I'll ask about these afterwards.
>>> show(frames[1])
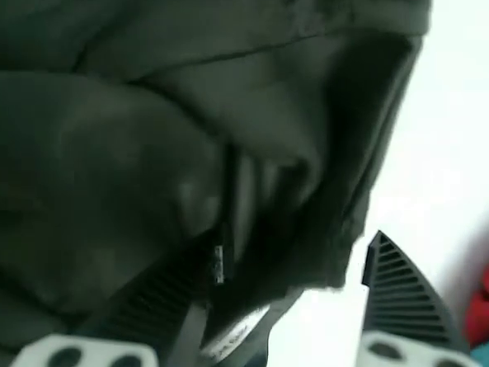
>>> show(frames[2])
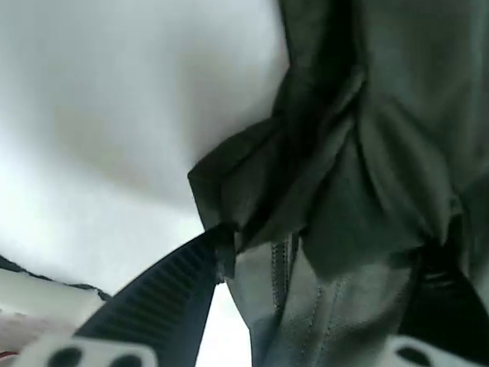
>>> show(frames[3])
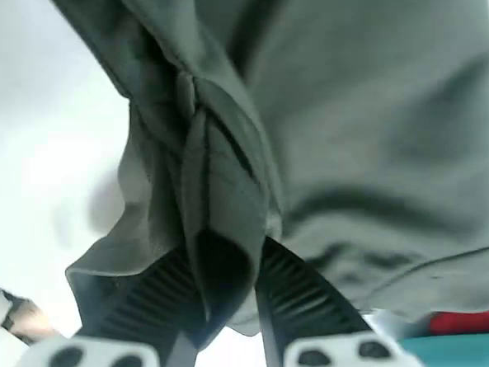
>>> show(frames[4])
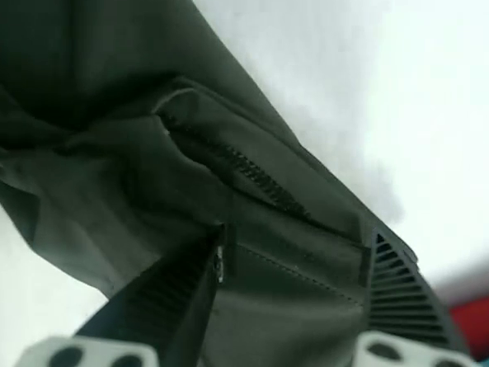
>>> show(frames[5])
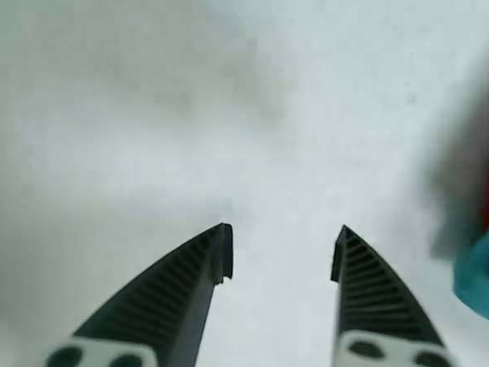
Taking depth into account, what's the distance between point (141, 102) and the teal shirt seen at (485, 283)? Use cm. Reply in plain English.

It's about 16.0 cm.

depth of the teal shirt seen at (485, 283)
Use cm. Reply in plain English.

14.8 cm or so.

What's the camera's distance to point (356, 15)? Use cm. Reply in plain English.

It's about 15.0 cm away.

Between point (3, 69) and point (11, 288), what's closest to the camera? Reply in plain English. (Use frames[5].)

Point (3, 69).

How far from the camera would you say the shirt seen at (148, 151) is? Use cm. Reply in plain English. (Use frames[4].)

Somewhere near 13.3 cm.

